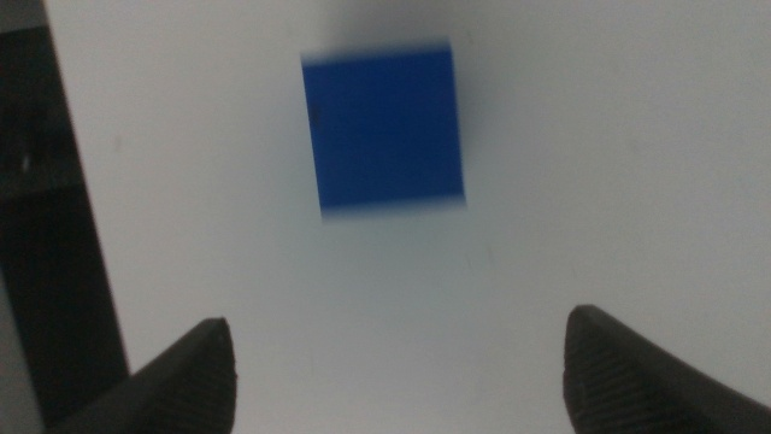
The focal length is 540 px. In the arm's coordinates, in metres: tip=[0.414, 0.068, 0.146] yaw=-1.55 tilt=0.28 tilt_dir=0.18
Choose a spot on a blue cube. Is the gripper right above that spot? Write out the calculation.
Blue cube: at (378, 95)
Where the gripper would land: (411, 252)
Error right in the image: about -0.009 m
Error up in the image: about 0.063 m
Image right, in the arm's axes = (cos(yaw), sin(yaw)) = (cos(-1.55), sin(-1.55)) = (0.021, -1.000)
Image up, in the arm's axes = (-sin(yaw), cos(yaw)) = (1.000, 0.021)
Move = error right * image right + error up * image up = -0.009 * (0.021, -1.000) + 0.063 * (1.000, 0.021) = (0.063, 0.010) m
Goal = tip + move = (0.414, 0.068) + (0.063, 0.010) = (0.477, 0.078) m
Length of the move = sqrt(0.063^2 + 0.010^2) = 0.064 m
Lined up (within 0.02 m)? 0.064 >= 0.02, so no
